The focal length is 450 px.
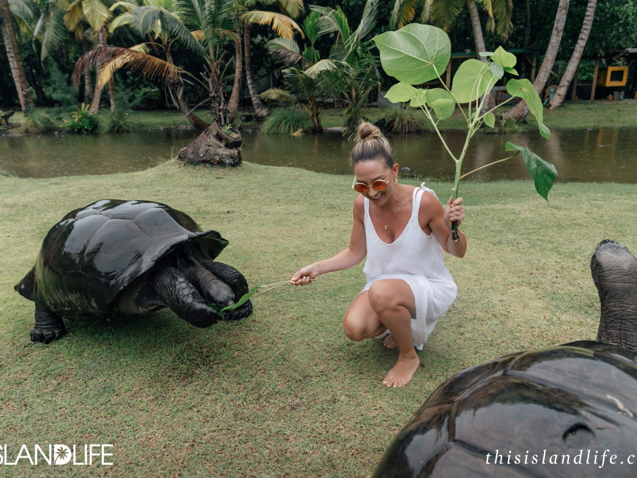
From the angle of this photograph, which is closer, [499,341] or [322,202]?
[499,341]

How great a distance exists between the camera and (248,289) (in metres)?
2.69

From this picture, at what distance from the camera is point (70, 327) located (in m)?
2.57

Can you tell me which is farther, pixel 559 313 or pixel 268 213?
pixel 268 213

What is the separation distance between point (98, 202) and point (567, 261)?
123 inches

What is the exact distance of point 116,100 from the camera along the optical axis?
18844 millimetres

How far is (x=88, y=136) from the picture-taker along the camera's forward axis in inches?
587

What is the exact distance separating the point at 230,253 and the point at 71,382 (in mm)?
1648

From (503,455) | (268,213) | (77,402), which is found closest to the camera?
(503,455)

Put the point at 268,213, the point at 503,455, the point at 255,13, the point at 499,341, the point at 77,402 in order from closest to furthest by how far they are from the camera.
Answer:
the point at 503,455 → the point at 77,402 → the point at 499,341 → the point at 268,213 → the point at 255,13

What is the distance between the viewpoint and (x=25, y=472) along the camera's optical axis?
162 centimetres

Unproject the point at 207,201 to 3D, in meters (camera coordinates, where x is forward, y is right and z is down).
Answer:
(5.14, -1.26, -0.42)

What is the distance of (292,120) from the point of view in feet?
48.0

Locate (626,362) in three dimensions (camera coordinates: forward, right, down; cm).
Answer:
(109, 74, 30)

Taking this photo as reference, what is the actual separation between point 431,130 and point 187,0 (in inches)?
302

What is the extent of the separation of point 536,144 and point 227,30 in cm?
837

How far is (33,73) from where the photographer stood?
2421 centimetres

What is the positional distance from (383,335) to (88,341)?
1.55m

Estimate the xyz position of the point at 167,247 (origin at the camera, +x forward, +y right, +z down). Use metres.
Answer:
(2.17, -0.72, 0.04)

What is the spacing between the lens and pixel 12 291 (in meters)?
2.96

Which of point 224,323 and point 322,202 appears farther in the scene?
point 322,202

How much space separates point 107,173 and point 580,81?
21108mm

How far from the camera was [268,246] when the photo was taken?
3.71 metres
